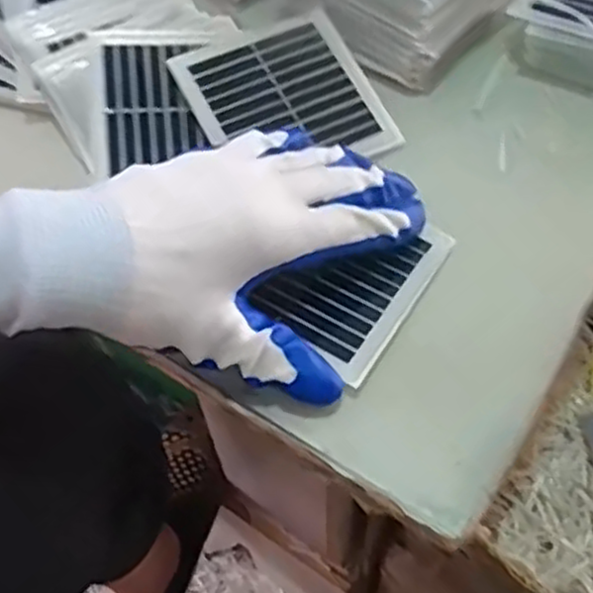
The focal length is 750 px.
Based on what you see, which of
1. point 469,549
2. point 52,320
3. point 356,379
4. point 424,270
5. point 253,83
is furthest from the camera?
point 469,549

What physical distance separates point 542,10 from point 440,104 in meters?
0.08

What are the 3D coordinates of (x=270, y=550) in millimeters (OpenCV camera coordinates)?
(-36, 351, 1038)

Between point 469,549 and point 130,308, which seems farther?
point 469,549

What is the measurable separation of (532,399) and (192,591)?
0.82m

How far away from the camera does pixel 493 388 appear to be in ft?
1.08

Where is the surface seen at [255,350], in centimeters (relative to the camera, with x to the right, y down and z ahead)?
(-1.7, 2.2, 30.7)

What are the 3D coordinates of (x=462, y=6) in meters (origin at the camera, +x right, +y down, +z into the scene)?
(0.090, -0.158, 0.409)

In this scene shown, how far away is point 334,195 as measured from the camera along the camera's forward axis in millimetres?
333

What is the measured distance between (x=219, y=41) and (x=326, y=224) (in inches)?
5.92

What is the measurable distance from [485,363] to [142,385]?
0.66m

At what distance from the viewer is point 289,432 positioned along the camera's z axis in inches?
12.55

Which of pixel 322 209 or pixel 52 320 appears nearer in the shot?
pixel 52 320

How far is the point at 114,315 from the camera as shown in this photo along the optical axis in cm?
28.1

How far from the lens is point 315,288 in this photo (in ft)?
1.14

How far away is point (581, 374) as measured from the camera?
85.3 cm

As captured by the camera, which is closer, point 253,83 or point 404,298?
point 404,298

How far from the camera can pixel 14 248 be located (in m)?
0.27

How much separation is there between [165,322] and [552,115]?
0.25 meters

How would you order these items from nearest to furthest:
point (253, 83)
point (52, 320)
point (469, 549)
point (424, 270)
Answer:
1. point (52, 320)
2. point (424, 270)
3. point (253, 83)
4. point (469, 549)

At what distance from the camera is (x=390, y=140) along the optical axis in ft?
1.32

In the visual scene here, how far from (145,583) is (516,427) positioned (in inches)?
18.73

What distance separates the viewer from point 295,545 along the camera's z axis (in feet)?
2.42
